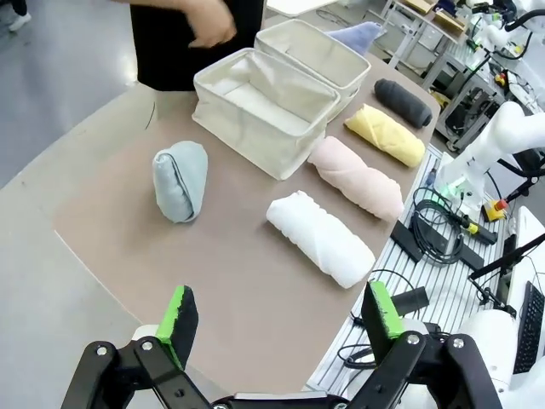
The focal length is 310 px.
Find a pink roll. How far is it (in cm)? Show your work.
Location: (366, 187)
Endpoints: (315, 149), (401, 211)
Size in pixels = sqrt((401 - 315)^2 + (211 - 149)^2) = 106 px
Real size: about 23.5 cm
Depth = focal length * real size / size in pixels = 310 * 23.5 / 106 = 68.7 cm
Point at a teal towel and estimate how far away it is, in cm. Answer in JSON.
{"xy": [184, 193], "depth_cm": 49.5}
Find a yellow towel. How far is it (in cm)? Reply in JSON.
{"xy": [370, 123], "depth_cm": 75.0}
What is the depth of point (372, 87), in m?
0.950
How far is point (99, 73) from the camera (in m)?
1.908
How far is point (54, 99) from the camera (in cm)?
171.7
